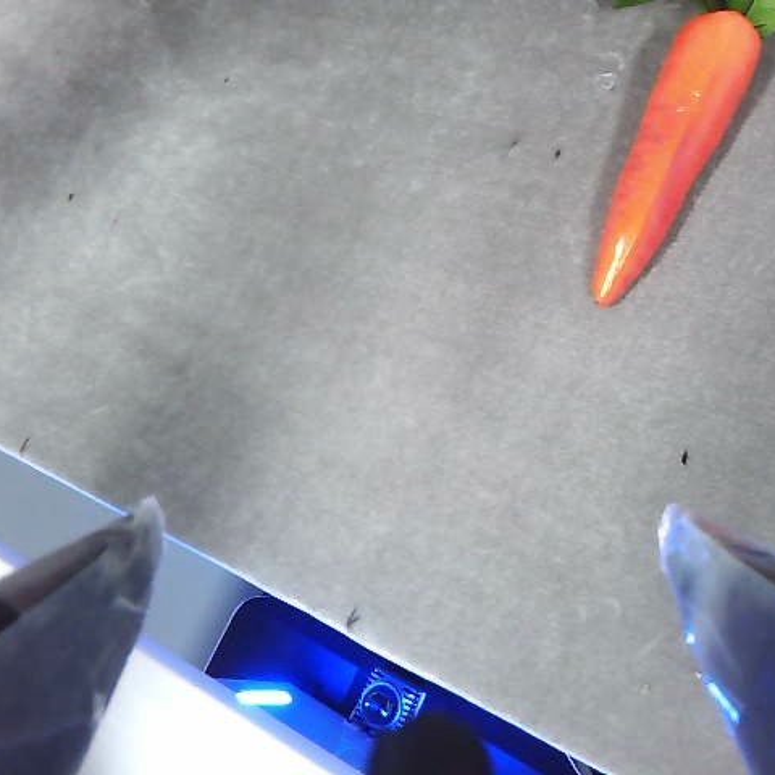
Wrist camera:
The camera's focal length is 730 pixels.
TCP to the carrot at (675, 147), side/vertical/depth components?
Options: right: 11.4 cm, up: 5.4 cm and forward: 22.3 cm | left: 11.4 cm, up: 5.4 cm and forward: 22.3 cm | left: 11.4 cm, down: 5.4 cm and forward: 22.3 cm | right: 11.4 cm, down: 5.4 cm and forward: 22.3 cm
right: 11.4 cm, up: 5.4 cm and forward: 22.3 cm
